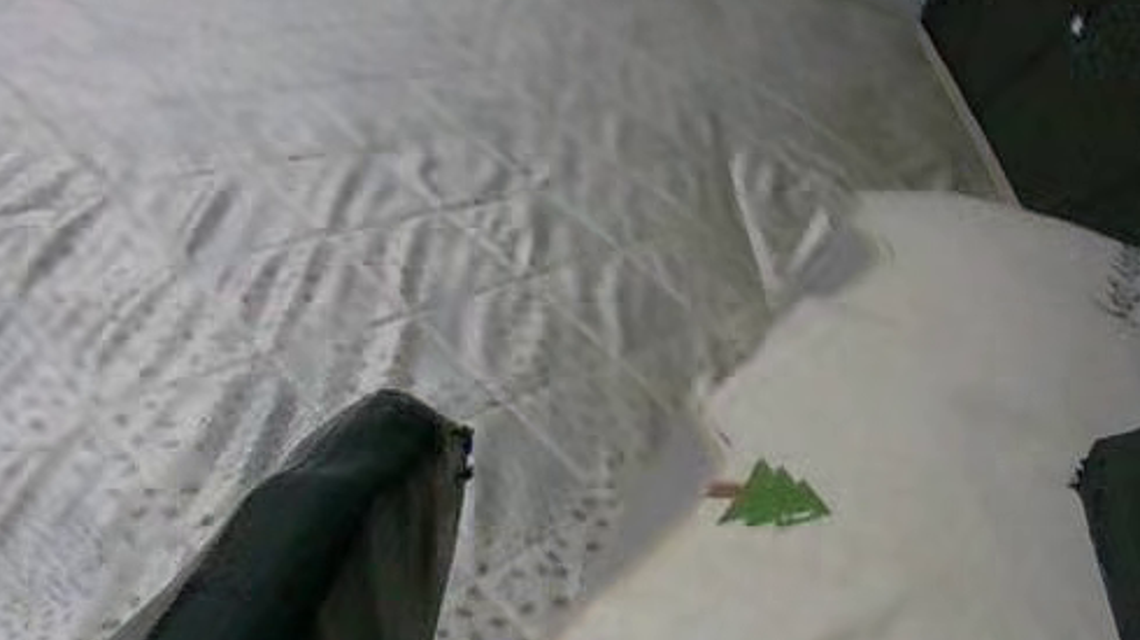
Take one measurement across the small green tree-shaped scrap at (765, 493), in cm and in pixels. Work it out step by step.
Real size ≈ 5.2 cm
Endpoints: (706, 493), (820, 493)
Size in pixels = 820 − 706 = 114 px
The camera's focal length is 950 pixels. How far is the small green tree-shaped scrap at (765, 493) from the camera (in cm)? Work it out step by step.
Distance from the camera = focal length × real size ÷ size in pixels = 950 × 5.2 ÷ 114 = 43.3 cm
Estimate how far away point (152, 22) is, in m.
0.811
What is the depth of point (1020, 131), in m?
1.014
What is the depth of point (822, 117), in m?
1.021
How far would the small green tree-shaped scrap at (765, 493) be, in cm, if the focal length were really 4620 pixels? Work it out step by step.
Distance from the camera = focal length × real size ÷ size in pixels = 4620 × 5.2 ÷ 114 = 210.7 cm
